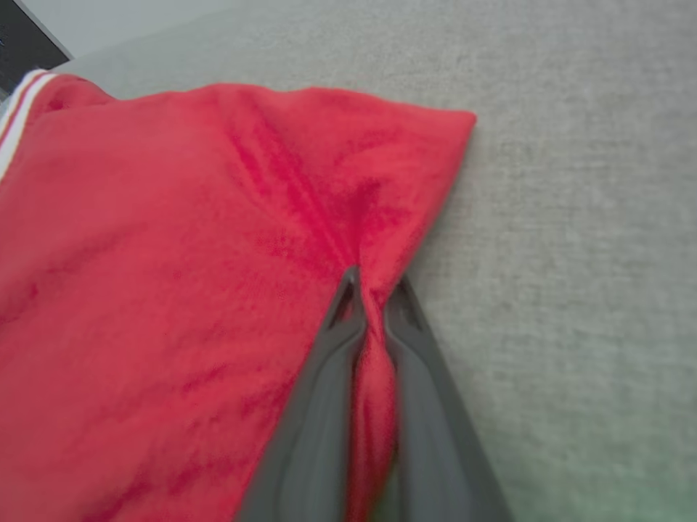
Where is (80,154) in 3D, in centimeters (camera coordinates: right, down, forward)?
(-9.7, -3.9, 13.4)

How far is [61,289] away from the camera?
0.11 meters

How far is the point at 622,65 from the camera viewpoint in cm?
10.3

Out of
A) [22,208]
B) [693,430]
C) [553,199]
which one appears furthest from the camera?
[22,208]

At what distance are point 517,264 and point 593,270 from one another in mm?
16

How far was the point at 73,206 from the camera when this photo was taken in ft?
0.41

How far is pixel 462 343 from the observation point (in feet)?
0.25

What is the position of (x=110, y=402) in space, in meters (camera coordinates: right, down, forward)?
(-0.059, 0.035, 0.092)

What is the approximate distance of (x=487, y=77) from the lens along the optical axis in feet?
0.39

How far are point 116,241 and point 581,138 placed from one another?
0.457ft

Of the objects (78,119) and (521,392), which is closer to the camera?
(521,392)

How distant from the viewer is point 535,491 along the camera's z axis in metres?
0.06

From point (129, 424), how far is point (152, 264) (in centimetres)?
4.2

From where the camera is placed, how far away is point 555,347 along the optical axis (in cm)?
7.0

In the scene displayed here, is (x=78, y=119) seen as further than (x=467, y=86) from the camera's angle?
Yes

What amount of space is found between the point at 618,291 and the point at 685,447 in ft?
0.10

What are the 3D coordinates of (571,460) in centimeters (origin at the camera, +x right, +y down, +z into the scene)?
(4.1, 3.7, 6.1)

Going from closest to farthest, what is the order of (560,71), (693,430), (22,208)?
(693,430)
(560,71)
(22,208)

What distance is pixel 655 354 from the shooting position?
0.210 feet

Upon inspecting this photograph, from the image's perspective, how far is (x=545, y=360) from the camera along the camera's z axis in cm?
7.0

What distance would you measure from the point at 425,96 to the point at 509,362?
93 millimetres

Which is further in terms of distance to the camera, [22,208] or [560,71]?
[22,208]

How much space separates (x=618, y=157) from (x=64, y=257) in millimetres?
164
